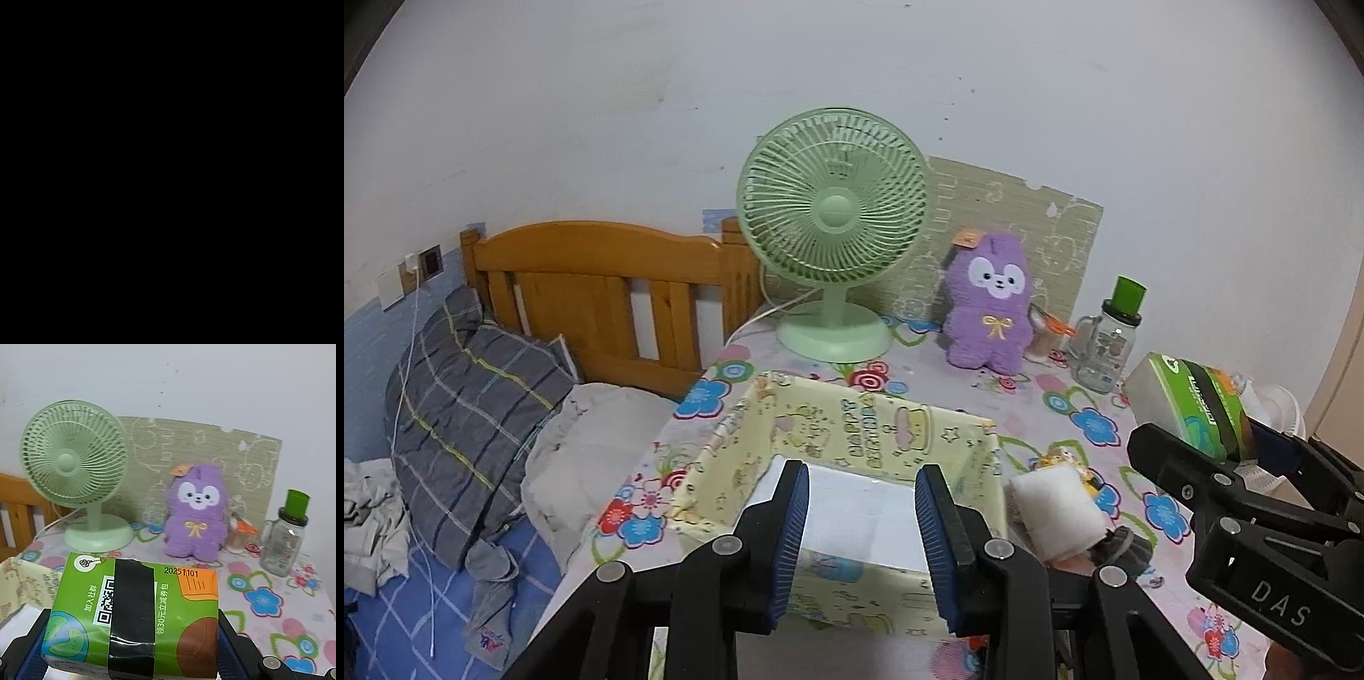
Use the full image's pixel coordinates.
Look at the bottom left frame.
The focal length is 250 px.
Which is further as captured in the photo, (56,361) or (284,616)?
(56,361)

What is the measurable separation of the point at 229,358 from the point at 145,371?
0.196 m

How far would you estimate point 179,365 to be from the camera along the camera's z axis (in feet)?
1.648

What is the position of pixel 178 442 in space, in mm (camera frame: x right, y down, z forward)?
(28, -165, 574)

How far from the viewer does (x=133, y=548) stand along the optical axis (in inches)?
21.42

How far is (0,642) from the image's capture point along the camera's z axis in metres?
0.253

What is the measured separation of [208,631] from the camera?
90mm

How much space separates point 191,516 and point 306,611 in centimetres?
30.2

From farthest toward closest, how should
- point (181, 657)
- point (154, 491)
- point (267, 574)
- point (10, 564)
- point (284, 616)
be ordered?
point (154, 491), point (267, 574), point (284, 616), point (10, 564), point (181, 657)

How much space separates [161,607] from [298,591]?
472 mm

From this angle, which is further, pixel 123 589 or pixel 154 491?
pixel 154 491

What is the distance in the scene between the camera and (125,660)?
7.9cm

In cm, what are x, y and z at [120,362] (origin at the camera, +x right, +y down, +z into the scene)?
(-9.9, -36.8, 51.6)

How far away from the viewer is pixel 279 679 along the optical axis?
0.060 metres

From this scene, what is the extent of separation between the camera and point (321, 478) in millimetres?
539

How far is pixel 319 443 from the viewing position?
51.1 cm

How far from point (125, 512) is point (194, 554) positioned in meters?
0.241
